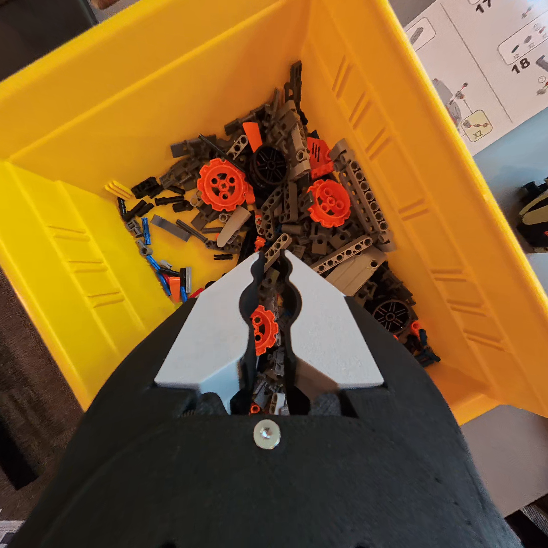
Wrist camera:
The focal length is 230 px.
the spot at 232,283 vs the spot at 358,182, which is further away -> I'd go with the spot at 358,182.
Need to know the nearer one: the spot at 316,423 or the spot at 340,259. -> The spot at 316,423 is nearer the lens.
At what distance from the camera does the spot at 189,105 appear? -> The spot at 189,105 sits about 15.6 centimeters away.
Out of the spot at 491,481 and the spot at 149,28, which one is the farther away? -> The spot at 491,481 sits farther back.
